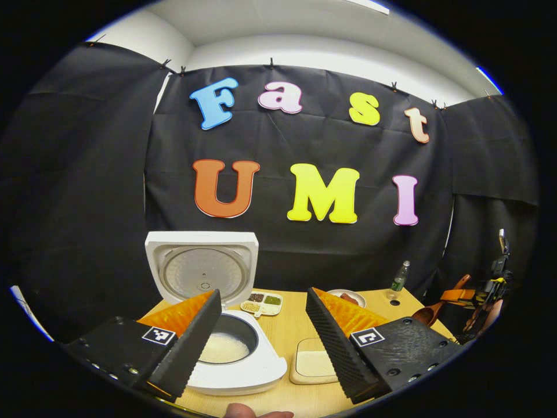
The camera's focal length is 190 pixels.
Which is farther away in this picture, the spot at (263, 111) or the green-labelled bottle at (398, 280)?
spot at (263, 111)
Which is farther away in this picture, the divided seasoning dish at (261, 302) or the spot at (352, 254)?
spot at (352, 254)
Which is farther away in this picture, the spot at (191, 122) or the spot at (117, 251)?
spot at (191, 122)
